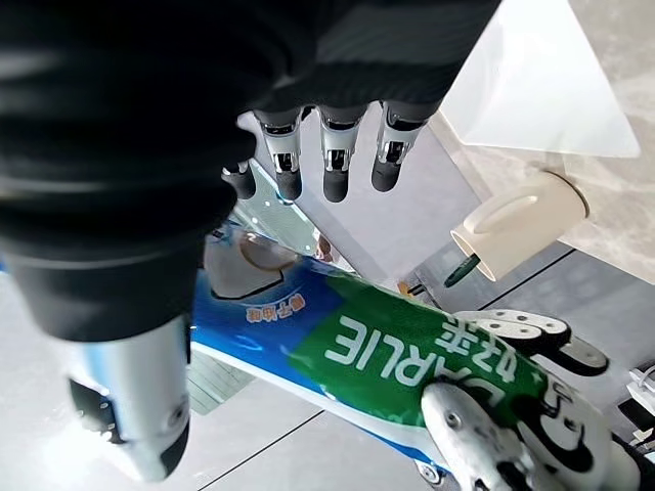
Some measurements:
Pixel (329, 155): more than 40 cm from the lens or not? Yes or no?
no
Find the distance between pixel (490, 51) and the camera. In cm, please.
about 31.6 cm
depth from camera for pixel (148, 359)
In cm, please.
about 7.2 cm
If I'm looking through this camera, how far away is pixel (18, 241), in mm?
about 49 mm
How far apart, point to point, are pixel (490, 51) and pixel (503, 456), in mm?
about 367 mm
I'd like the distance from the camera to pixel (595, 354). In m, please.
about 0.157 m
